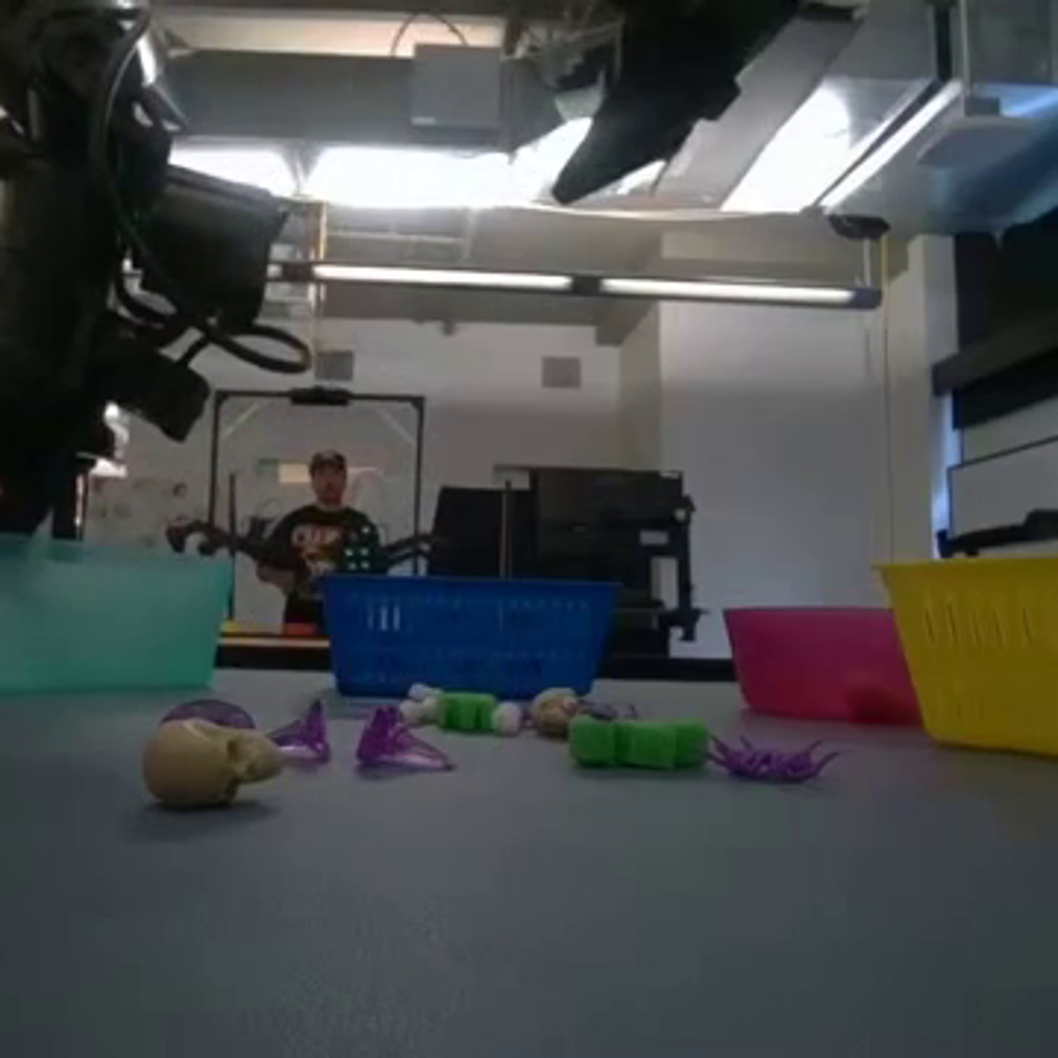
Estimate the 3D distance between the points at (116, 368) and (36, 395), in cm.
7.3
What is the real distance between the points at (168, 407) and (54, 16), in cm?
19.4
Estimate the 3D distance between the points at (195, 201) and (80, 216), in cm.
5.6
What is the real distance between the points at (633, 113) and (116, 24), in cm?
25.6
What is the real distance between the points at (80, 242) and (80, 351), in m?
0.05
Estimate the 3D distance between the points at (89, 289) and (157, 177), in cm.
7.7
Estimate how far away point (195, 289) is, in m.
0.49
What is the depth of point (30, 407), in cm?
38.5
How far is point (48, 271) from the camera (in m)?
0.45
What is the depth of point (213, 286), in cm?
48.7
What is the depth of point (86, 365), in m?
0.45
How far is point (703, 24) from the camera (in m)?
0.43
